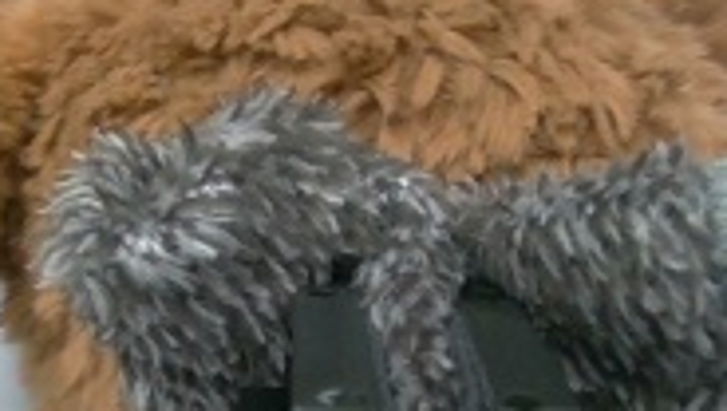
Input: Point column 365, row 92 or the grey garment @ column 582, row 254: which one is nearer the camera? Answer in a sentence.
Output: Between point column 365, row 92 and the grey garment @ column 582, row 254, the one closer to the camera is the grey garment @ column 582, row 254.
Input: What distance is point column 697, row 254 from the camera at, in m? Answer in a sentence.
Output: Relative to the camera, point column 697, row 254 sits at a depth of 0.09 m.
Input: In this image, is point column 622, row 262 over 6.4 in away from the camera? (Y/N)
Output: N
